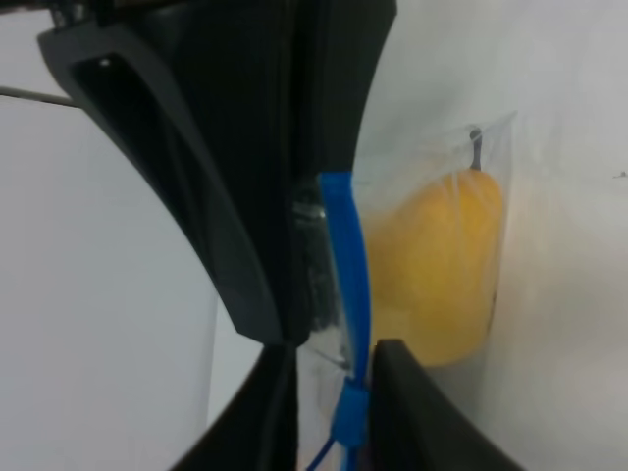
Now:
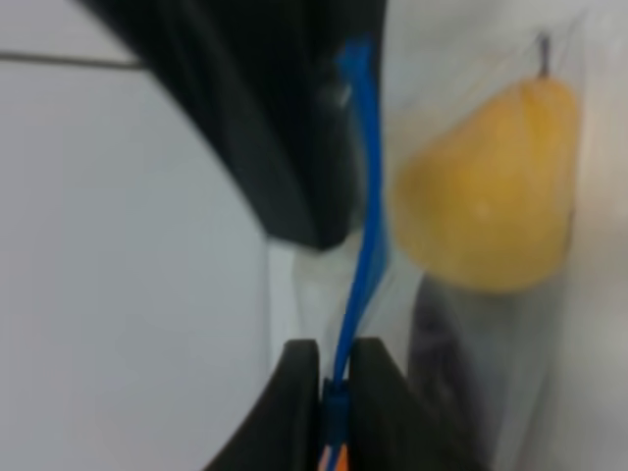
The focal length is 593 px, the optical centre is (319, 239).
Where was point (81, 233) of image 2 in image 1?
[30, 277]
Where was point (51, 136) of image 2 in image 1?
[10, 180]
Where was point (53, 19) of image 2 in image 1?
[25, 67]
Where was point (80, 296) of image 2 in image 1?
[21, 340]
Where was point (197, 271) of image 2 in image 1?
[143, 322]
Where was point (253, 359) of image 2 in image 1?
[190, 414]
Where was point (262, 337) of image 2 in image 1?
[201, 391]
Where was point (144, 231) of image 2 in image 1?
[93, 279]
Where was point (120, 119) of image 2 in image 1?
[81, 168]
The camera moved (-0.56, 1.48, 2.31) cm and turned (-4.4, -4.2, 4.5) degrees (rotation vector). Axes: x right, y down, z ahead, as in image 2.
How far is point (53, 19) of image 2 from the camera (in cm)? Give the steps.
Match in image 1: (25, 67)
Lens distortion: small
With the camera's turn undone = (25, 67) rotated by (4.4, 4.2, -4.5) degrees = (57, 45)
Parallax in y = 45 - 19 = 26 px
Pixels from centre = 45 - 239 = -194 px
Depth = (focal length * move down - pixels from centre * move ahead) / parallax = (593 * 1.48 - (-194) * 2.31) / 26 = (877.64 - (-448.14)) / 26 = 1325.78 / 26 = 51.0 cm
